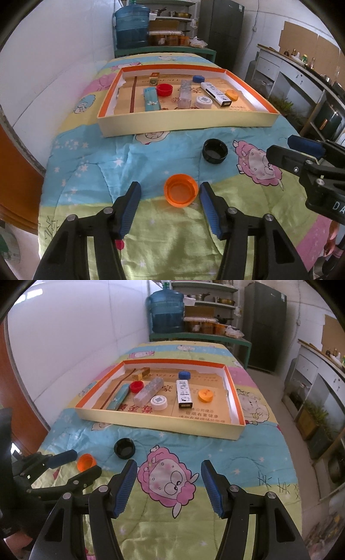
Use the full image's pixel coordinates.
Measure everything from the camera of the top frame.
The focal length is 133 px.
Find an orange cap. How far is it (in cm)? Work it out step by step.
Position in the image: (180, 190)
Endpoints: (168, 178), (192, 202)
Span in the image = √((192 − 168)² + (202 − 178)²) = 34 px
Real span ≈ 3.1 cm
Depth = focal length × real span ÷ span in the image = 133 × 3.1 ÷ 34 = 12.1 cm
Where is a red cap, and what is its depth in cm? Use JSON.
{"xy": [164, 89], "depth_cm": 23.4}
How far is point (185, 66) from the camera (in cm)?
30.1
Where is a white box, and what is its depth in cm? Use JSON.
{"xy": [215, 94], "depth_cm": 22.8}
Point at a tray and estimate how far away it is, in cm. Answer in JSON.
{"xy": [185, 127], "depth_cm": 17.1}
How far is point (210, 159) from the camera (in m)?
0.141
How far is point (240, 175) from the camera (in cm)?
13.5
